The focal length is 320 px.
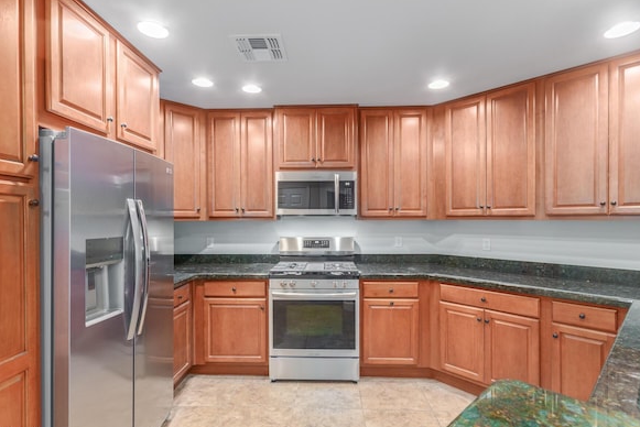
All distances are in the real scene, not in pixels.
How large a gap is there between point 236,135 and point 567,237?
3030 millimetres

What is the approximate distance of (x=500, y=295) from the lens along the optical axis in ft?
7.95

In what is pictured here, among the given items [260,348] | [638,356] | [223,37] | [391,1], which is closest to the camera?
[638,356]

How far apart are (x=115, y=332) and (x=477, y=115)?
305 cm

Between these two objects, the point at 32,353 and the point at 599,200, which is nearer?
the point at 32,353

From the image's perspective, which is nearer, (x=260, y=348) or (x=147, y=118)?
(x=147, y=118)

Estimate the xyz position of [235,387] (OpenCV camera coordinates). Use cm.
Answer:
(-71, 146, 267)

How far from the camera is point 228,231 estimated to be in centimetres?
350

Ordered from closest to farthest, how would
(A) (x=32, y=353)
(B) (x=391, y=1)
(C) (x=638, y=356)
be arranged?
(C) (x=638, y=356), (A) (x=32, y=353), (B) (x=391, y=1)

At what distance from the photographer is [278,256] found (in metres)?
3.45

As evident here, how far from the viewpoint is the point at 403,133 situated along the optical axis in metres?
3.17

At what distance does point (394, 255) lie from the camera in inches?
135

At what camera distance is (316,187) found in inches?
121

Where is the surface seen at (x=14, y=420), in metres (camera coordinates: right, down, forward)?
(-1.19, 0.81, 1.23)

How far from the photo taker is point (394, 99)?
9.91 feet

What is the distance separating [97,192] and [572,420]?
1774 mm

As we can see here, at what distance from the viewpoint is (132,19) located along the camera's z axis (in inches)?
69.4

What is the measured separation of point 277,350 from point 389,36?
2514mm

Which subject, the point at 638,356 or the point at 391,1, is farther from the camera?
the point at 391,1

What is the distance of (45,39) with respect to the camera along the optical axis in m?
1.40

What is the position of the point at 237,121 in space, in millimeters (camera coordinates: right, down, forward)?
(-810, -898, 3188)

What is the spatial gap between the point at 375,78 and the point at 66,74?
197cm

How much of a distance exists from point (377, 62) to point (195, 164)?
6.13 feet
